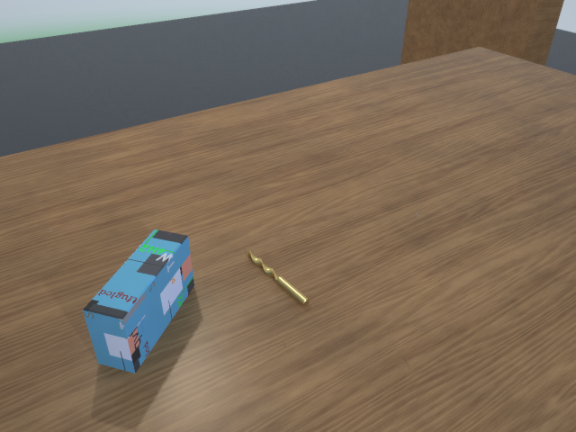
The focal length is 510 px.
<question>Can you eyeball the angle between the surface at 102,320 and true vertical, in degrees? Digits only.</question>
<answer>0</answer>
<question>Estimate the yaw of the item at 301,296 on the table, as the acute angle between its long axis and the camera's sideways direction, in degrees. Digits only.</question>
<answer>52</answer>
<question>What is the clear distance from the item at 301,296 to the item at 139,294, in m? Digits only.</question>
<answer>0.043</answer>
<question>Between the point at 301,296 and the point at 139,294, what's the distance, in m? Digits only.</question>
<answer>0.099</answer>
